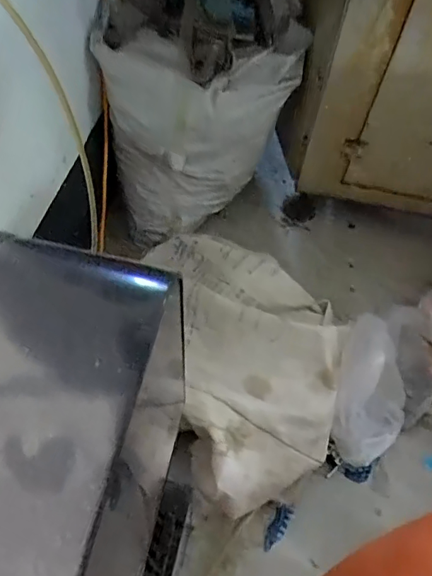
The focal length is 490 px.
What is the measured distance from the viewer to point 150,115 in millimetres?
948

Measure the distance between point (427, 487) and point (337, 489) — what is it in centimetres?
21.0

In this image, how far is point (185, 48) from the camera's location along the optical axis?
3.042ft

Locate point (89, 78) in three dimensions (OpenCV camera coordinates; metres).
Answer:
(-0.261, -0.434, 0.986)

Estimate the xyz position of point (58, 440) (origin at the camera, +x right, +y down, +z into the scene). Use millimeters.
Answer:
(-31, 30, 98)

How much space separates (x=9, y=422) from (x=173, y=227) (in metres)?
1.18

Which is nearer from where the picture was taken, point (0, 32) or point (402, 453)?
point (0, 32)

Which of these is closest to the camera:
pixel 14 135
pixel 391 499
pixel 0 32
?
pixel 0 32

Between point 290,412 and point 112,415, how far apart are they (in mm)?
832

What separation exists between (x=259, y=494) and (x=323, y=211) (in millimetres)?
740

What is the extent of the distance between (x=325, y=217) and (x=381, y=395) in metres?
0.48

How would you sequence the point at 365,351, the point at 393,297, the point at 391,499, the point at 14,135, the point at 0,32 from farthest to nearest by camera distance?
1. the point at 393,297
2. the point at 391,499
3. the point at 365,351
4. the point at 14,135
5. the point at 0,32

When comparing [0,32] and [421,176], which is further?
[421,176]

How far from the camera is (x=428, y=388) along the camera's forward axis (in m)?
1.14

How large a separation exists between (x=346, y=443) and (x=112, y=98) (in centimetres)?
87.9

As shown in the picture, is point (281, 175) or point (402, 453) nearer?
point (402, 453)

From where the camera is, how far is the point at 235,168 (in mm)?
1076

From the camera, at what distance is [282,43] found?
100.7 centimetres

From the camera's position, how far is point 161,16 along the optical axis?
35.36 inches

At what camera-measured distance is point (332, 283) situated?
4.243 ft

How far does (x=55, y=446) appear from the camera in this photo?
9.7 centimetres

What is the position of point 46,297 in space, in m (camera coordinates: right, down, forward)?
(-0.039, 0.002, 0.112)

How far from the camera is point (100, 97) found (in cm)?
103.9
